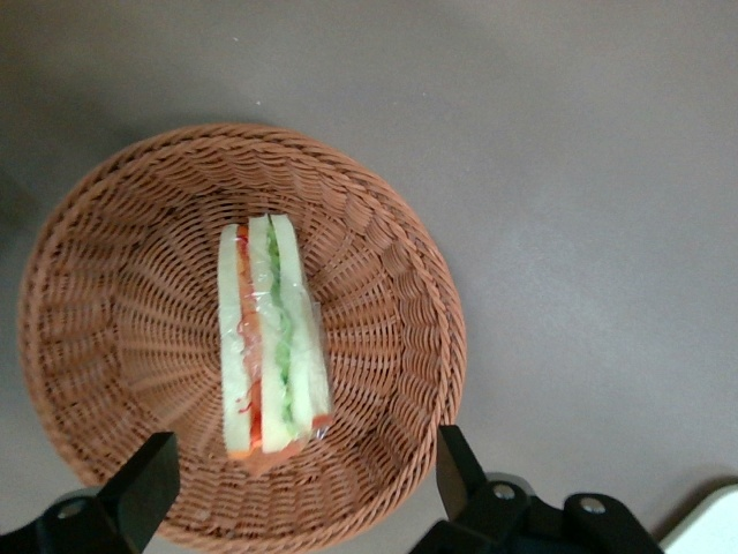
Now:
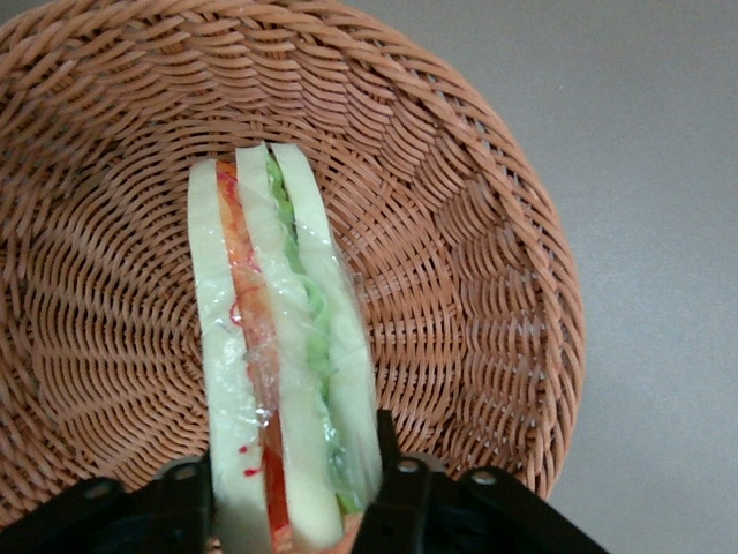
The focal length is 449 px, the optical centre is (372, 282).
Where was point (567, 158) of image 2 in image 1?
[473, 217]
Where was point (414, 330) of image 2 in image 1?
[367, 333]
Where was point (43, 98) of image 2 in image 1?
[134, 190]
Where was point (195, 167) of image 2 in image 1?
[224, 230]
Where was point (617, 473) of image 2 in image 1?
[514, 433]
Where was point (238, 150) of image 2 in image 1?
[250, 219]
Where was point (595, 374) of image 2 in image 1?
[496, 364]
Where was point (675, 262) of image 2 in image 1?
[549, 287]
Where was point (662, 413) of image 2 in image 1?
[544, 392]
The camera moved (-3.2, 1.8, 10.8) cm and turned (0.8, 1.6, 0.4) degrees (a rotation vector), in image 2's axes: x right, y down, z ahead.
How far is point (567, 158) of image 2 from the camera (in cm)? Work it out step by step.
In image 1: (473, 217)
Lens distortion: small
Without the rotation = (473, 217) rotated by (-0.8, -1.6, -0.4) degrees = (459, 223)
Parallax in x = 459 - 567 = -108 px
Pixels from centre = 459 - 372 = 87 px
Depth = (focal length * move right - pixels from centre * move ahead) / parallax = (449 * (-3.2) - 87 * 10.8) / (-108) = (-1436.8 - 939.6) / (-108) = -2376.4 / (-108) = 22.0 cm
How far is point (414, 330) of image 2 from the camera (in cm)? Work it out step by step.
In image 1: (367, 333)
Lens distortion: small
Without the rotation = (367, 333) rotated by (-0.8, -1.6, -0.4) degrees = (355, 339)
Parallax in x = 355 - 414 = -59 px
Pixels from centre = 355 - 372 = -17 px
Depth = (focal length * move right - pixels from centre * move ahead) / parallax = (449 * (-3.2) - (-17) * 10.8) / (-59) = (-1436.8 - (-183.6)) / (-59) = -1253.2 / (-59) = 21.2 cm
